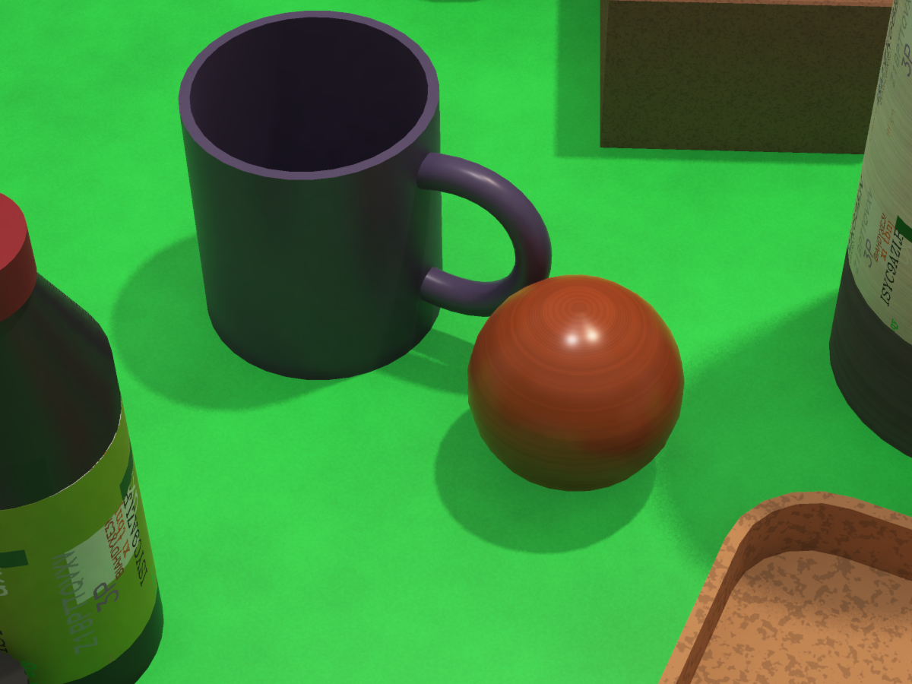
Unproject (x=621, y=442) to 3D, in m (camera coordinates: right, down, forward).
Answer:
(0.041, 0.025, 0.504)

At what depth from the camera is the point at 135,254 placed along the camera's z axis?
1.970 feet

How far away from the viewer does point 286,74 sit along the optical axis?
0.568m

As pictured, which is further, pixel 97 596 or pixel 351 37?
pixel 351 37

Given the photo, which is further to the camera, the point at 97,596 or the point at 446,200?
the point at 446,200

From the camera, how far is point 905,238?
500 millimetres

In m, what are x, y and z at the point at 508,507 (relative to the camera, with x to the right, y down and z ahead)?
(0.014, 0.044, 0.535)

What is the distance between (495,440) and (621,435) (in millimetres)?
33

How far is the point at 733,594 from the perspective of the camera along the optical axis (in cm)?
51.1

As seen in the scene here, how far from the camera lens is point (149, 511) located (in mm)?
535

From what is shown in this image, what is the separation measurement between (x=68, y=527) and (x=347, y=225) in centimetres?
12.2

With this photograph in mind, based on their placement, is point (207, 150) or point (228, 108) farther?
point (228, 108)

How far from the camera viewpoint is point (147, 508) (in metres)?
0.535

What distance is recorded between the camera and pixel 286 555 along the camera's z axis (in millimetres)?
524

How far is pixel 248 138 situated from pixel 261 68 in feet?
0.078

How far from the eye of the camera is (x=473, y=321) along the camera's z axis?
0.581 meters

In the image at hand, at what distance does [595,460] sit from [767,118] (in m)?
0.162

